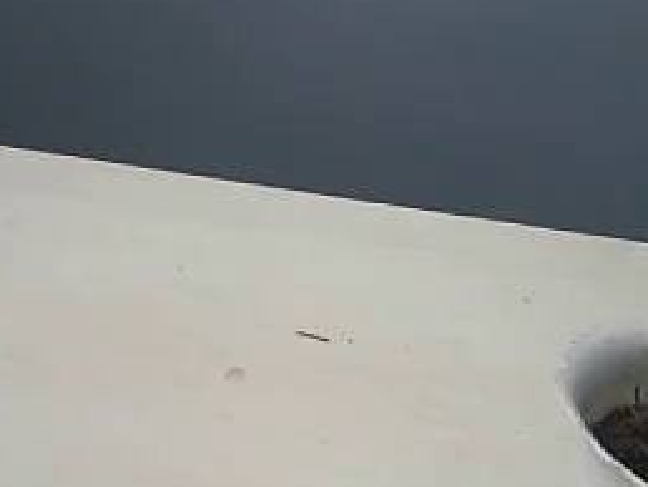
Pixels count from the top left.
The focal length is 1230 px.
[request] I'd like to know the distance between the surface at column 79, row 352 and the surface at column 468, row 154.
[A] 143.9 cm
[B] 94.9 cm
[C] 62.5 cm
[reply] [C] 62.5 cm
[request] Distance of the surface at column 232, row 229 from the lens?
[A] 68.1 cm
[B] 131.9 cm
[reply] [A] 68.1 cm
[request] How far apart, point to point, are the surface at column 262, row 289 and the surface at column 232, row 229?
[A] 6.8 cm
[B] 4.2 cm
[reply] [A] 6.8 cm
[request] In three-dimensional space, how far apart are the surface at column 109, row 61 and the surface at column 508, row 164?
[A] 8.7 cm
[B] 17.8 cm
[C] 4.2 cm
[D] 36.3 cm
[reply] [D] 36.3 cm
